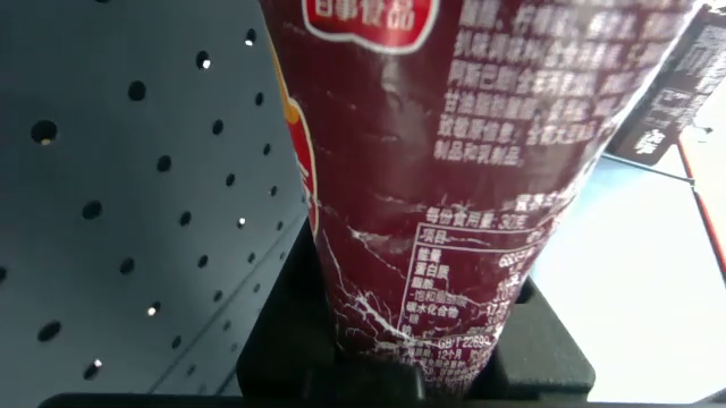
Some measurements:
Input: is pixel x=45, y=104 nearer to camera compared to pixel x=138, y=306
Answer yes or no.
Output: Yes.
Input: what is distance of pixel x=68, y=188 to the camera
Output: The distance between the lens and pixel x=68, y=188 is 9.8 centimeters.
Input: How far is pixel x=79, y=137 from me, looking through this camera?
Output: From the lens, pixel x=79, y=137 is about 9.8 centimeters away.
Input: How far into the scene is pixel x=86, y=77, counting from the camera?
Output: Pixel x=86, y=77 has a depth from the camera of 9.6 centimeters.
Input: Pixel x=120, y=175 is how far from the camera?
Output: The estimated depth of pixel x=120, y=175 from the camera is 11.3 centimeters.
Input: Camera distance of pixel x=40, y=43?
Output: The z-distance from the camera to pixel x=40, y=43 is 8.4 centimeters.
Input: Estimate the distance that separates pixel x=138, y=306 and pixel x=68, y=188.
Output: The actual distance between pixel x=138, y=306 and pixel x=68, y=188 is close to 5.3 centimeters.
